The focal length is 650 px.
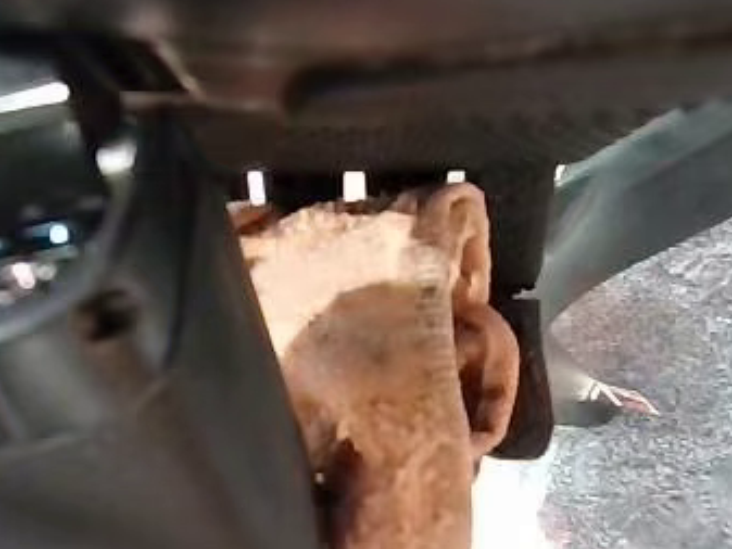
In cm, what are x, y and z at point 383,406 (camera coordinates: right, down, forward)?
(0.2, 1.8, 8.9)

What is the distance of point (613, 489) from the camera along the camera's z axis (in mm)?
624

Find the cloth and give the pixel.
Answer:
(389, 400)

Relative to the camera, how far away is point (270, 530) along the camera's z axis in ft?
0.248

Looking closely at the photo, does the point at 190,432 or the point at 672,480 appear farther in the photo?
the point at 672,480

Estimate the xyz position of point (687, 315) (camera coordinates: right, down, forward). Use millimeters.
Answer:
(297, 40, 626)

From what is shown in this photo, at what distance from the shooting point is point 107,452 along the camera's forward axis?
0.060 meters

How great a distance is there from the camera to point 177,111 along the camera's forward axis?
0.211 feet

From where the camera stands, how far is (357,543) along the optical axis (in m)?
0.087

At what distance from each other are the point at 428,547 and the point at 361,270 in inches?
1.61

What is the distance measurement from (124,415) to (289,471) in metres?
0.027

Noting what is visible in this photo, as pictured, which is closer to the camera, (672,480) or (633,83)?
(633,83)

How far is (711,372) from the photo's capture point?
1.944ft

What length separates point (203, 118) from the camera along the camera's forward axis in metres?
0.067

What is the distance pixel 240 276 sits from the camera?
0.072 metres

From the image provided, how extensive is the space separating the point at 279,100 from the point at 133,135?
13 mm
